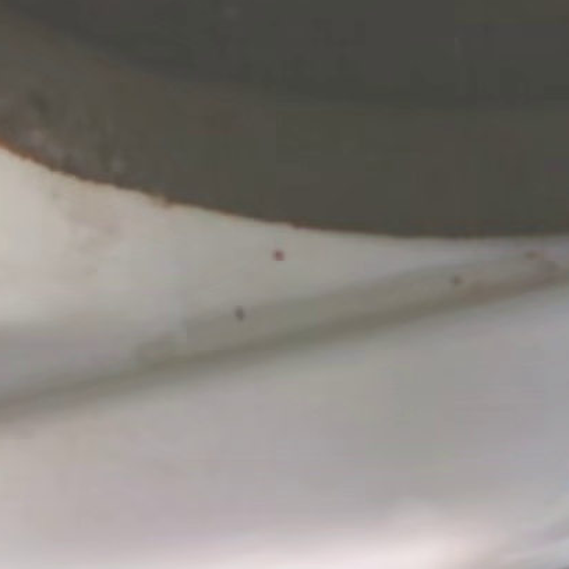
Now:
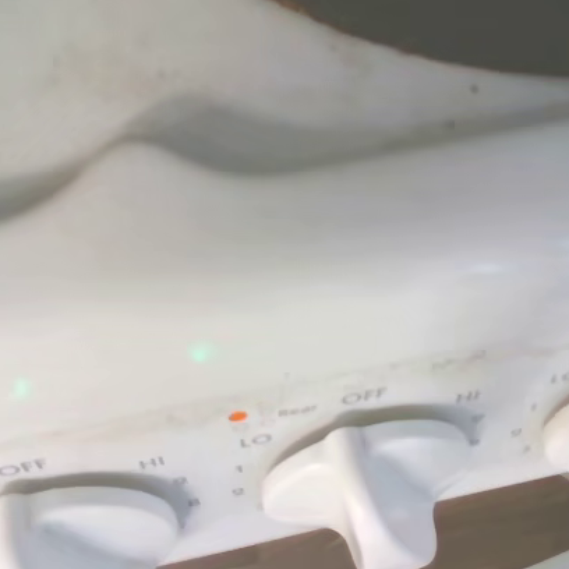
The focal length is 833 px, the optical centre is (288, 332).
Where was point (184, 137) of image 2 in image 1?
out of view
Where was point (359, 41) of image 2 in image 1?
[94, 183]
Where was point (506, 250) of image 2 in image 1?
[309, 537]
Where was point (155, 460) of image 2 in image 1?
out of view
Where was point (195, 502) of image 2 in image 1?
out of view
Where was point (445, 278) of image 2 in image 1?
out of view
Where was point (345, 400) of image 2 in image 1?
out of view
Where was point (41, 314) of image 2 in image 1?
out of view
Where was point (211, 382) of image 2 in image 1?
out of view
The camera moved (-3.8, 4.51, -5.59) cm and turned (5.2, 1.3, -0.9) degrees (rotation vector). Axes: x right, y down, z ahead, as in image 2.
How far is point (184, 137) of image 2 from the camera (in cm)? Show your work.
Match in image 1: out of view, so can't triangulate
Depth ≈ 15.1 cm
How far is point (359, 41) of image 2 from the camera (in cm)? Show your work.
Match in image 1: (94, 183)
Lens distortion: small
Without the rotation = (94, 183) rotated by (-5.2, -1.3, 0.9) degrees = (78, 256)
Shift in x = 78 - 359 = -281 px
Pixels from centre = 78 - 288 = -210 px
Depth = (focal length * move right - pixels from centre * move ahead) / shift = (833 * (-3.8) - (-210) * (-5.59)) / (-281) = (-3165.4 - 1173.9) / (-281) = -4339.3 / (-281) = 15.4 cm
